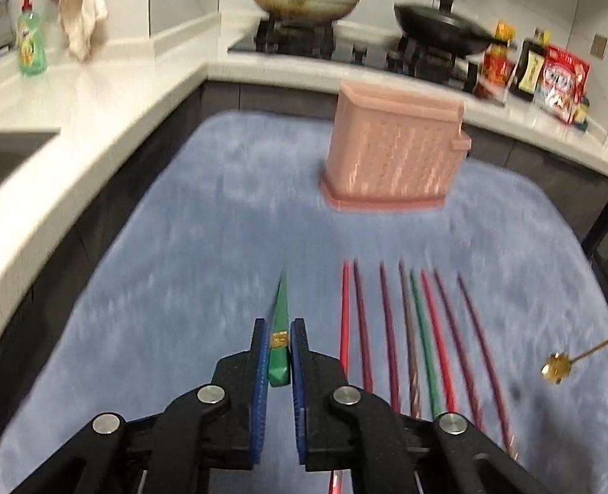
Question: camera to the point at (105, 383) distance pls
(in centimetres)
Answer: approx. 22.7 centimetres

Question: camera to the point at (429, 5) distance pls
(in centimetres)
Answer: approx. 97.6 centimetres

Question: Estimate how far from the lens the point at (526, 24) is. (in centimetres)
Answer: approx. 94.2 centimetres

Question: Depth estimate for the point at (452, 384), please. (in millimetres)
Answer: approx. 276 millimetres

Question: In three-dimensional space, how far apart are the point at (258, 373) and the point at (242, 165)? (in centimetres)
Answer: approx. 41.9 centimetres

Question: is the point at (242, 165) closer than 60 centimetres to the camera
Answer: yes

